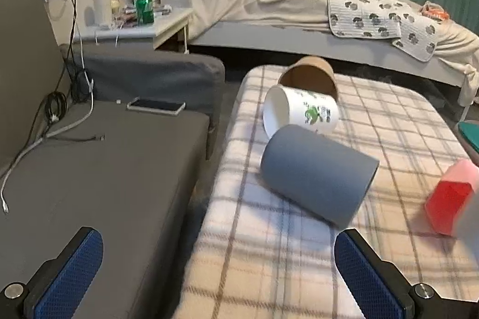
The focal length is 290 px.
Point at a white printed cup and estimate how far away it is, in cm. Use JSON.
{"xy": [302, 115], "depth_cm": 31.8}
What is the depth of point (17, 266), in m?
0.393
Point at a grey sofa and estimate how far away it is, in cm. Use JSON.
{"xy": [66, 185], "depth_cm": 56.5}
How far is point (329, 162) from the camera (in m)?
0.229
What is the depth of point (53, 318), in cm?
6.3
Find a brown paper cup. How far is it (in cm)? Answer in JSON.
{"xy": [311, 74], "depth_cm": 36.9}
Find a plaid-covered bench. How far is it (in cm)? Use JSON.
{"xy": [274, 296], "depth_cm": 19.8}
